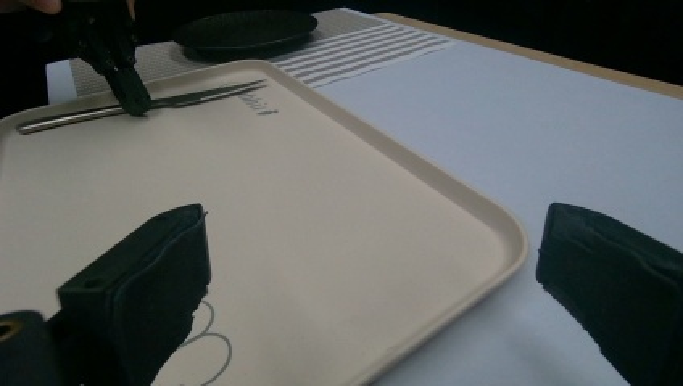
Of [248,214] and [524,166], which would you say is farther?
[524,166]

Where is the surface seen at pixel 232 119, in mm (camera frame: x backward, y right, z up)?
(-325, -100, 68)

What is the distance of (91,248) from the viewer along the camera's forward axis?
20.6 centimetres

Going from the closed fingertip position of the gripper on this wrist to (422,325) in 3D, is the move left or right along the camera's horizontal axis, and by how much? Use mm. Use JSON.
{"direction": "right", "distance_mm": 29}

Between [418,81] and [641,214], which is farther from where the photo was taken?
[418,81]

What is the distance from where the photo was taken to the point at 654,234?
0.675 feet

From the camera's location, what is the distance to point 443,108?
0.34 meters

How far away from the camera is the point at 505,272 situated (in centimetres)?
16.8

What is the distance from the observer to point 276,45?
0.47m

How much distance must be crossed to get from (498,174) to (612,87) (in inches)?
8.88

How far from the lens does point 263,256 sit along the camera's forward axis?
0.20 metres

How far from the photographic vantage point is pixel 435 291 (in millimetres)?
176

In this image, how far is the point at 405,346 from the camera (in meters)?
0.14

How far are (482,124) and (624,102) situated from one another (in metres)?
0.15

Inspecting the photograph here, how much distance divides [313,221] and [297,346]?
3.17 inches

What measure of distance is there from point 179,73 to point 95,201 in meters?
0.25

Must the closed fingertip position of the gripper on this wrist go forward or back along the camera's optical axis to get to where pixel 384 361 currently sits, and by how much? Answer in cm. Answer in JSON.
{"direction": "forward", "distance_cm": 2.8}

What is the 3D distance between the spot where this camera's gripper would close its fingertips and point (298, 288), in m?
0.09

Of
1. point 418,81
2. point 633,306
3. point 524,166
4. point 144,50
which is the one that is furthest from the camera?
point 144,50

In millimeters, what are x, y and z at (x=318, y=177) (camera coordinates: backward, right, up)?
(-253, -16, 11)

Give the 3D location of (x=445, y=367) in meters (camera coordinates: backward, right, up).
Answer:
(-0.150, 0.045, -0.075)

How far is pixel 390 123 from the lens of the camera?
31.7 cm

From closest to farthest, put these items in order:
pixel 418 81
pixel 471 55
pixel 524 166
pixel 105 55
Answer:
pixel 524 166 < pixel 105 55 < pixel 418 81 < pixel 471 55

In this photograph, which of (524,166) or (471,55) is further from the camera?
(471,55)

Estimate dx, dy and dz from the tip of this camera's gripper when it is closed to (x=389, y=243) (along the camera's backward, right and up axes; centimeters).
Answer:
(-9.0, 1.9, -2.3)

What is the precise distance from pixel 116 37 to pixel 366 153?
0.818 feet

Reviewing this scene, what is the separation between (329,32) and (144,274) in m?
0.54
